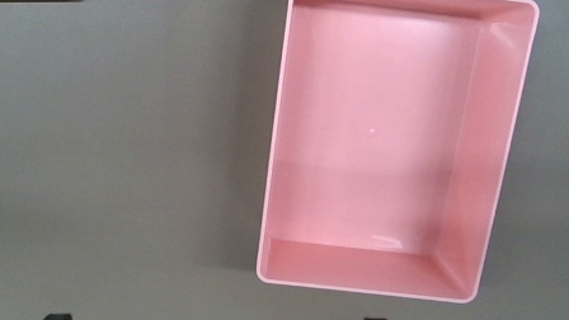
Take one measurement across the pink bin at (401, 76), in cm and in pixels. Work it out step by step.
Physical size ≈ 25.6 cm
Edge pixels: (275, 126), (507, 154)
Apparent size = √((507 - 275)² + (154 - 126)²) = 234 px
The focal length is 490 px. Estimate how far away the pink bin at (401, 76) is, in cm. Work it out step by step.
Depth = focal length × physical size / apparent size = 490 × 25.6 / 234 = 53.6 cm
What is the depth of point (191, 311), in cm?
65.1
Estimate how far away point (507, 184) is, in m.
0.608
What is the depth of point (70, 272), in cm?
64.2
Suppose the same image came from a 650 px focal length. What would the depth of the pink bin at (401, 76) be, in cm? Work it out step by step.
Depth = focal length × physical size / apparent size = 650 × 25.6 / 234 = 71.1 cm
